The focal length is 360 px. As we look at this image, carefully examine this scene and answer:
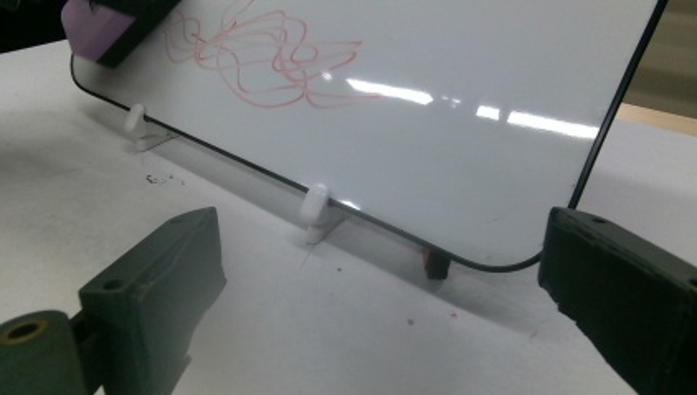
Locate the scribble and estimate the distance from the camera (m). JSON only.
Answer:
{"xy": [265, 68], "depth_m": 0.223}

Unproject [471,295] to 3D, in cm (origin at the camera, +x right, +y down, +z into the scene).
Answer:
(6.3, 5.0, 18.4)

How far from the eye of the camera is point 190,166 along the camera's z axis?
0.866 ft

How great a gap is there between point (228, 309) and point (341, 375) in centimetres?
6.3

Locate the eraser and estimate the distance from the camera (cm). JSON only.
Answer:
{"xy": [91, 25], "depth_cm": 25.8}

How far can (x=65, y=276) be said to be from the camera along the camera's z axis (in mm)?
188

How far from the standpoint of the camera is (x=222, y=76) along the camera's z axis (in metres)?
0.237

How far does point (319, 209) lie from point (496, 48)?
0.116 meters

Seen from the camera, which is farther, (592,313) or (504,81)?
(504,81)

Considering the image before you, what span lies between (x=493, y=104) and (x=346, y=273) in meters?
0.111

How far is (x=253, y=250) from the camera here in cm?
20.4

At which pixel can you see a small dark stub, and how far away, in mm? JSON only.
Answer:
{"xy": [436, 266], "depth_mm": 185}

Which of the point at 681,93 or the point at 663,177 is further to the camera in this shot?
the point at 681,93

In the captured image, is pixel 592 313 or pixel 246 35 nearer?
pixel 592 313

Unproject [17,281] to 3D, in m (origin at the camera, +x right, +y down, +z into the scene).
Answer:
(-0.172, 0.044, 0.186)

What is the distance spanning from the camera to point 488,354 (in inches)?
6.31

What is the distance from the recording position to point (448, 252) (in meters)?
0.170

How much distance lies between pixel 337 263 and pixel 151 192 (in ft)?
0.460

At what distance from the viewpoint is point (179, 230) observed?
77 mm

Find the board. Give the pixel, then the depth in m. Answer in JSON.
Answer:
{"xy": [461, 124], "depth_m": 0.172}

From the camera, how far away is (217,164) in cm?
26.5
